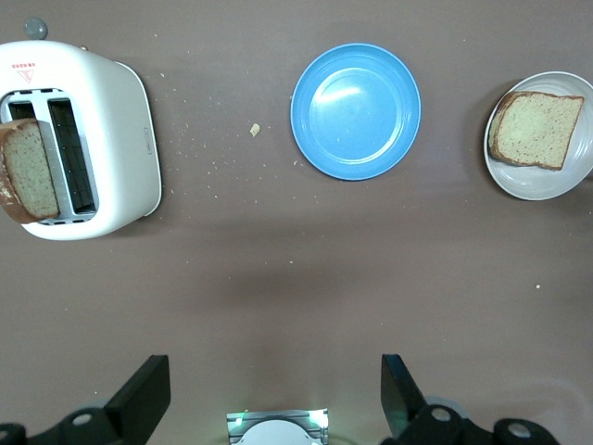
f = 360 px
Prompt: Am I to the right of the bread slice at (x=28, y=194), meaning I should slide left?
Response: Yes

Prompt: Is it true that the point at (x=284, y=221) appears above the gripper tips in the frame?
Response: Yes.

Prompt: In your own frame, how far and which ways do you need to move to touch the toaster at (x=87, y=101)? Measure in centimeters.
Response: Getting the fingertips onto the toaster requires moving 22.4 cm to the left, 17.9 cm up and 24.5 cm forward.

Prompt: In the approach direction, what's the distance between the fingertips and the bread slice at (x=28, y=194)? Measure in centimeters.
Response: Projected onto the approach axis, the distance from the fingertips to the bread slice at (x=28, y=194) comes to 21.2 cm.

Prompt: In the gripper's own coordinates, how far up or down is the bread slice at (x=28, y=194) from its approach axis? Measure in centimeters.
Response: In the gripper's frame, the bread slice at (x=28, y=194) sits relative to its pointing line, up or down, at 7.8 cm up.

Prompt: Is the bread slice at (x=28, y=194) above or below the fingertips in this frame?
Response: The bread slice at (x=28, y=194) appears above the fingertips in the frame.

